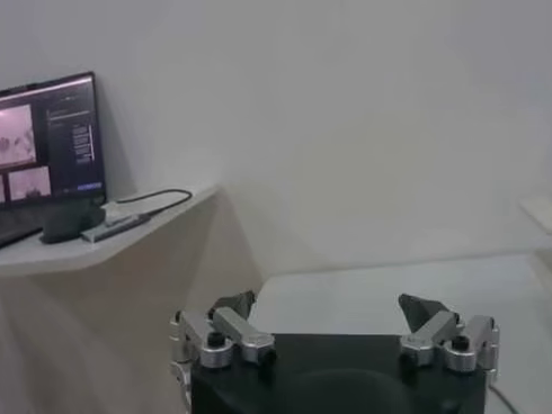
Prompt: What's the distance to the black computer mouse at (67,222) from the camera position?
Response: around 48.2 centimeters

